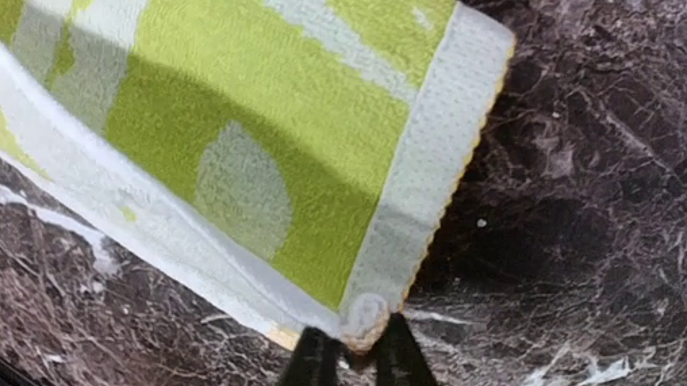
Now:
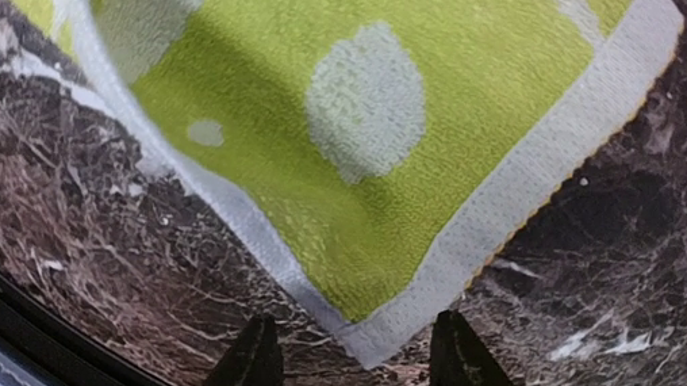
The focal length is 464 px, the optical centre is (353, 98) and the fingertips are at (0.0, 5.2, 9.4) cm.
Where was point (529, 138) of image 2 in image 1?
[383, 202]
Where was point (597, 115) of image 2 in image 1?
[432, 166]
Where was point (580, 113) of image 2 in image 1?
[417, 167]
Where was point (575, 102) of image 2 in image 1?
[408, 158]
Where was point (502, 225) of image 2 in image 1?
[393, 286]
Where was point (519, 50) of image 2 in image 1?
[341, 123]
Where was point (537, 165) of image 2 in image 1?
[401, 224]
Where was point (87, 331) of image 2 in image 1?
out of view
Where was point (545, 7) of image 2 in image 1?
[348, 78]
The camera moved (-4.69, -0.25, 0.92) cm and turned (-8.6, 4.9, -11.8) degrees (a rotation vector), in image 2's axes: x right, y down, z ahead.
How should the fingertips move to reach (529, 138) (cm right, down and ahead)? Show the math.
Match in image 1: (383, 202)
Lens distortion: small
With the camera's turn undone = (383, 202) rotated by (8.6, -4.9, 11.8) degrees = (329, 131)
Disparity in x = 329 - 529 = -200 px
Pixels from centre = 329 - 353 = -24 px
Depth = (focal length × move right - pixels from centre × move ahead) / disparity = (464 × (-4.69) - (-24) × 0.92) / (-200) = (-2176.16 - (-22.08)) / (-200) = -2154.08 / (-200) = 10.8 cm
Right of the camera ≈ 4.3 cm
Down from the camera ≈ 1.0 cm
From the fingertips = (right, down, depth) - fingertips = (4.3, 1.0, 10.8) - (0.0, 5.2, 9.4) = (4.3, -4.2, 1.4) cm
Between the fingers? no
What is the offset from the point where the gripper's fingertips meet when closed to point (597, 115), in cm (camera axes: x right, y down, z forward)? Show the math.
Match in image 1: (432, 166)
Lens distortion: too large to triangulate
Estimated depth ≈ 9.6 cm
Right of the camera ≈ 5.5 cm
Down from the camera ≈ 0.4 cm
From the fingertips = (right, down, depth) - fingertips = (5.5, 0.4, 9.6) - (0.0, 5.2, 9.4) = (5.5, -4.8, 0.2) cm
Between the fingers? no
